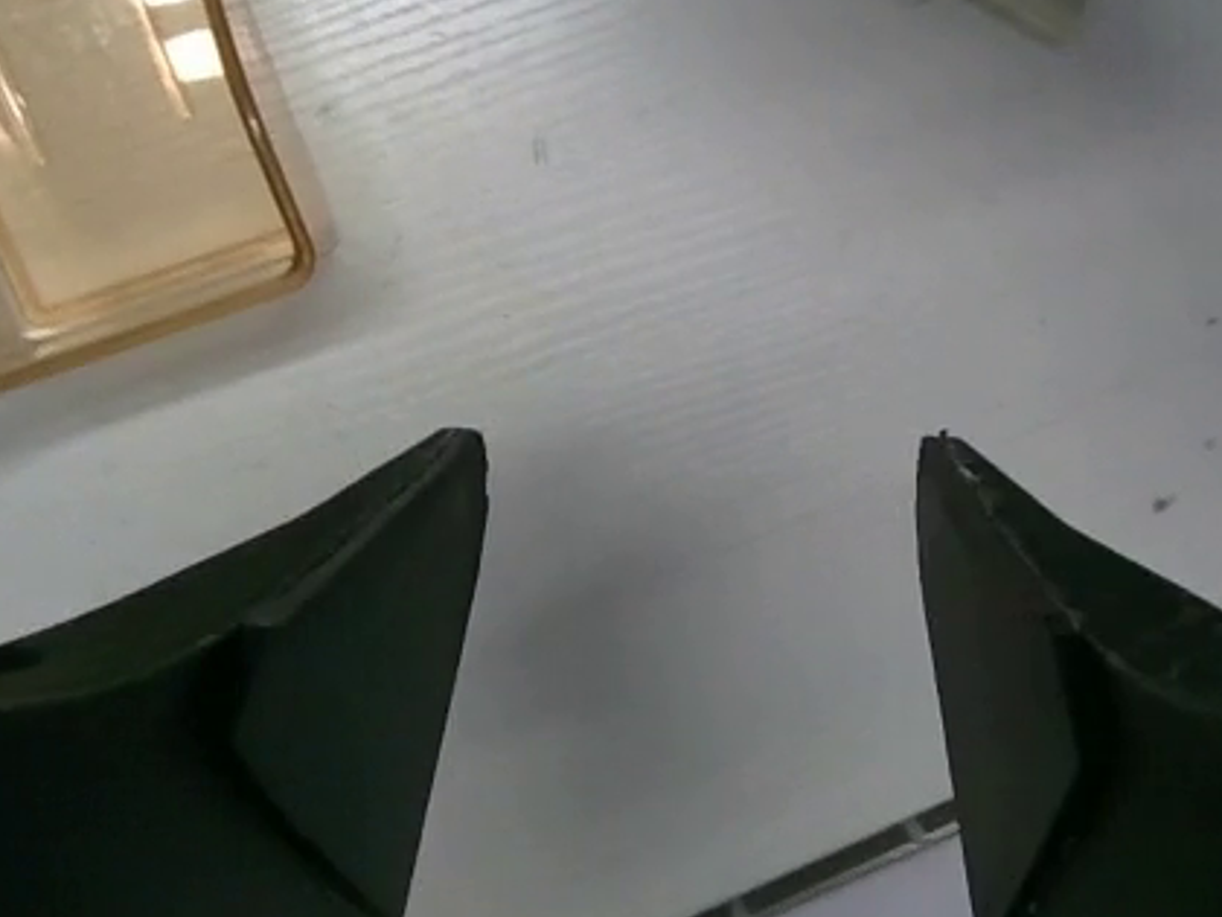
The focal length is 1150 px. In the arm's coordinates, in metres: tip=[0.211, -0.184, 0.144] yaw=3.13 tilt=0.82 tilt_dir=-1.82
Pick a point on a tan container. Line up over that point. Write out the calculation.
Tan container: pixel (36, 59)
Going straight down, the gripper lands at: (581, 351)
Offset right in the image ≈ -0.117 m
Offset up in the image ≈ 0.066 m
Image right, in the arm's axes = (cos(yaw), sin(yaw)) = (cos(3.13), sin(3.13)) = (-1.000, 0.012)
Image up, in the arm's axes = (-sin(yaw), cos(yaw)) = (-0.012, -1.000)
Move = offset right * image right + offset up * image up = -0.117 * (-1.000, 0.012) + 0.066 * (-0.012, -1.000) = (0.116, -0.067) m
New position = tip + move = (0.211, -0.184) + (0.116, -0.067) = (0.327, -0.251) m
Length of the move = sqrt(0.116^2 + (-0.067)^2) = 0.134 m
Lined up already (within 0.02 m)? 0.134 >= 0.02, so no
